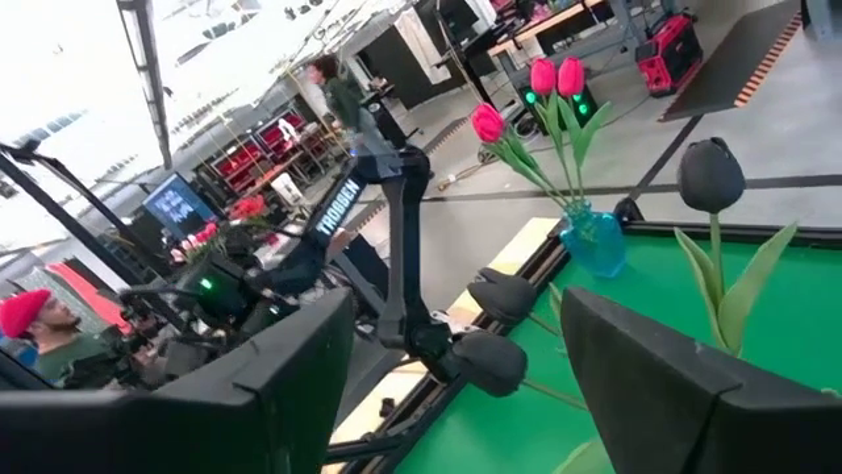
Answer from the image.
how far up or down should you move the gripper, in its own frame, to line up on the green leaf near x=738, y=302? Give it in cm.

7 down

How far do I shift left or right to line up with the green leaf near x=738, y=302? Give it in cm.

18 to the right

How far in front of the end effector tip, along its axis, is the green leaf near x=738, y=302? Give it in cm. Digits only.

13

